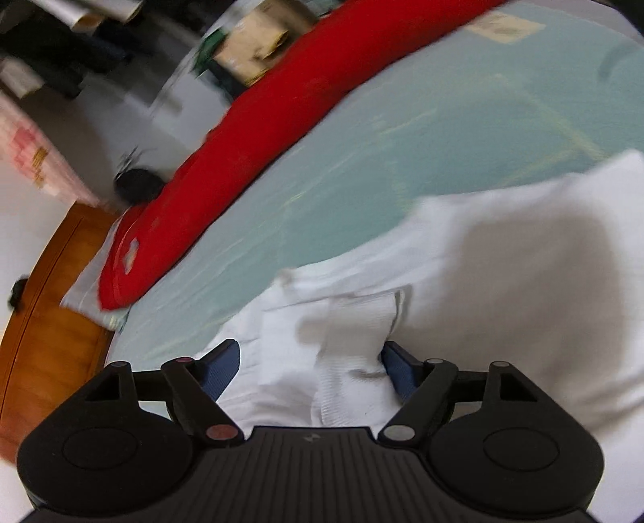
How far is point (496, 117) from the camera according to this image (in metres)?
0.204

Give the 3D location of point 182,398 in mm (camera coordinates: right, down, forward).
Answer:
(-34, 32, 69)

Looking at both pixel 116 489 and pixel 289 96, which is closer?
pixel 116 489

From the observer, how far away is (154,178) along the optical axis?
172.1 centimetres

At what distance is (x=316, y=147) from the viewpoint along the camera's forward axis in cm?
43.0

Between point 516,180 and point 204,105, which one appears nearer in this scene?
point 516,180

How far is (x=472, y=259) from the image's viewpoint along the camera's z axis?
16.1cm

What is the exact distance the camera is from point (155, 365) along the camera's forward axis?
20.56 inches

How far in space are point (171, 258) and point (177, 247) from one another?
50 millimetres

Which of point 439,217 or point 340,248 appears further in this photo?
point 340,248

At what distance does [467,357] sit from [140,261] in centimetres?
91.9

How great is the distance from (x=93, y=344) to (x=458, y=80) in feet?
5.105

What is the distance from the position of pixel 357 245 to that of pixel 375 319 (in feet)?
0.320

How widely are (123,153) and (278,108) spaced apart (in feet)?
6.485

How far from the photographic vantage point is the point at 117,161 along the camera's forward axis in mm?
1701

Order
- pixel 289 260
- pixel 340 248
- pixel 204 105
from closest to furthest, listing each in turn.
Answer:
pixel 340 248 < pixel 289 260 < pixel 204 105

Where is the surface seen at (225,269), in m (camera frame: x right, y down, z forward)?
(-0.136, -0.013, 0.456)

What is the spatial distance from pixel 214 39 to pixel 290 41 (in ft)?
1.306

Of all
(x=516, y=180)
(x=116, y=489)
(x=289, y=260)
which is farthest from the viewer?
(x=289, y=260)

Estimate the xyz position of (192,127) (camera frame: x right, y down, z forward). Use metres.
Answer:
(-0.999, -1.254, 2.144)

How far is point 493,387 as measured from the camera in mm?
69

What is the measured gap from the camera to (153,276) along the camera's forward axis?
81.3 cm

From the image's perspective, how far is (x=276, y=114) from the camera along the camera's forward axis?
1.534 feet
